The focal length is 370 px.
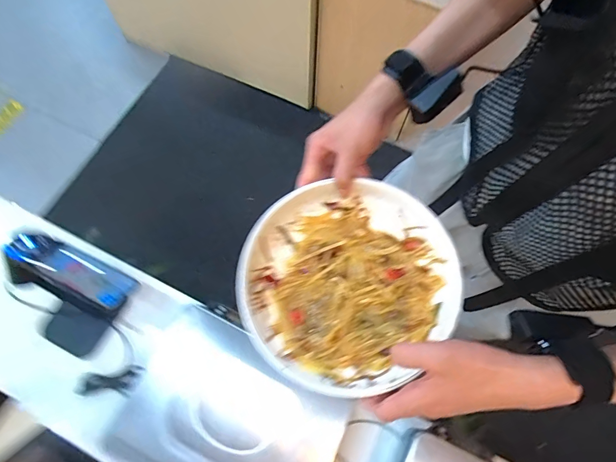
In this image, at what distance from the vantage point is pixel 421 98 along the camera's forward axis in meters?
0.425

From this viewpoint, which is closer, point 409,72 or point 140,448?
point 409,72

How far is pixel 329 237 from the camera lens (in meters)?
0.491

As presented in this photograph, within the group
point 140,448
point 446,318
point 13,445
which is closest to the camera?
point 446,318

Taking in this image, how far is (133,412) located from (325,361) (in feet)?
1.241

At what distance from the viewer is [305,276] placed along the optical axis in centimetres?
47.2

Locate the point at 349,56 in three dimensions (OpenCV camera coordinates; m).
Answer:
(0.167, -0.703, 1.509)

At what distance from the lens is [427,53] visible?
1.430 feet

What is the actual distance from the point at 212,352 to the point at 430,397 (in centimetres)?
49.7

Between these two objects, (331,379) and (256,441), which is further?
(256,441)

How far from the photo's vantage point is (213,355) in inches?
28.56

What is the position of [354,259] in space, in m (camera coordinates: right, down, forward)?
(0.060, 0.037, 0.479)

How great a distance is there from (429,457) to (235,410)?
0.414 m

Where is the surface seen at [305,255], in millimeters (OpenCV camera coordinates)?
(-4, 32, 486)

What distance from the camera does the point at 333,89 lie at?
1620mm

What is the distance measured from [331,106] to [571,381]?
1.638 meters

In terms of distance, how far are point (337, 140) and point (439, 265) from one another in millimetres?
196

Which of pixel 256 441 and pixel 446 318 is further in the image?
pixel 256 441

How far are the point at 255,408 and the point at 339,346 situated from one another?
29.9cm

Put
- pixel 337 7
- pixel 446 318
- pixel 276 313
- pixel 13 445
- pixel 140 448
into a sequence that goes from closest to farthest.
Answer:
pixel 446 318 → pixel 276 313 → pixel 140 448 → pixel 13 445 → pixel 337 7

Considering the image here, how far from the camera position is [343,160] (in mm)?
453

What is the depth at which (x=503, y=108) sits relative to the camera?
0.497 m

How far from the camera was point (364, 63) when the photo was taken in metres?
1.547
